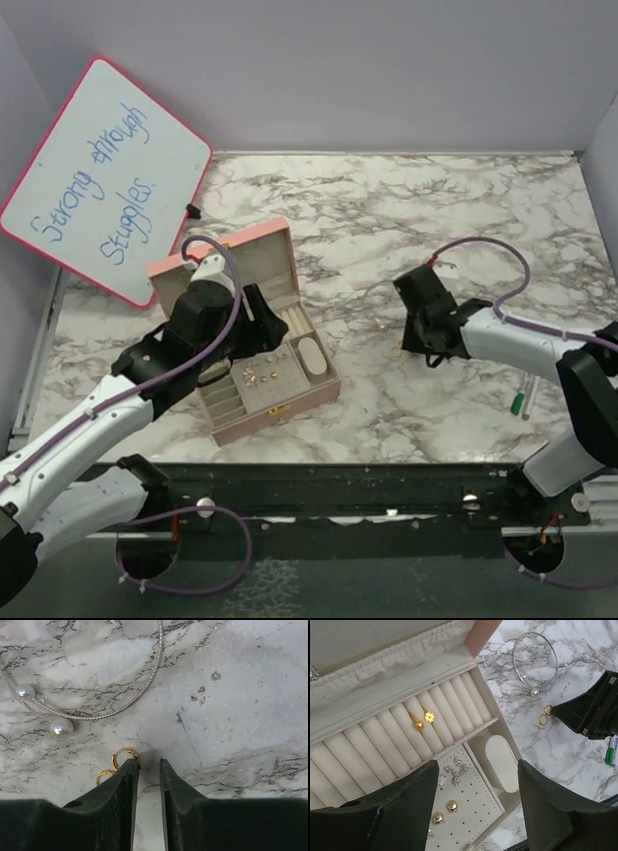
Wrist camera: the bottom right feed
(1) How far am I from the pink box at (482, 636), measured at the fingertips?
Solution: 11.9 centimetres
